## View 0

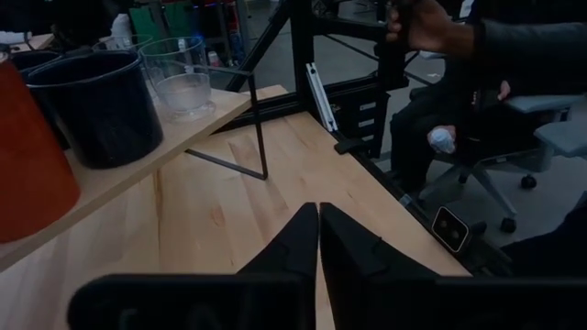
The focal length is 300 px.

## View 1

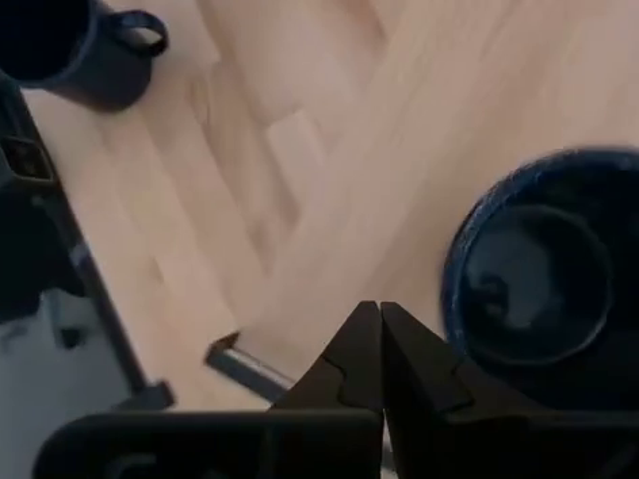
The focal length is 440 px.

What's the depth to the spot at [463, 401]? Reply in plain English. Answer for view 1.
I'd say 0.060 meters.
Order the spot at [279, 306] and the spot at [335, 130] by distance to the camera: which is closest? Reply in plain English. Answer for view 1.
The spot at [279, 306] is in front.
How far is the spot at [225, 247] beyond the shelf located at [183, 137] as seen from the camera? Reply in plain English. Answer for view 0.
Just about 0.052 meters.
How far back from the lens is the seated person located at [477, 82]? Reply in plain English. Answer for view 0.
1.090 meters or so.
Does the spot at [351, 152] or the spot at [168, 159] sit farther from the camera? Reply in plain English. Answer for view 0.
The spot at [351, 152] is deeper.
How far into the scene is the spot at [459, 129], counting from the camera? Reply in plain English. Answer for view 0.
Close to 1.151 meters.
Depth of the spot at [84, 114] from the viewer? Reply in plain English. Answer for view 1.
Roughly 0.430 meters from the viewpoint.
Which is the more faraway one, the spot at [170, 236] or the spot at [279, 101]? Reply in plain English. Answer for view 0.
It would be the spot at [279, 101].
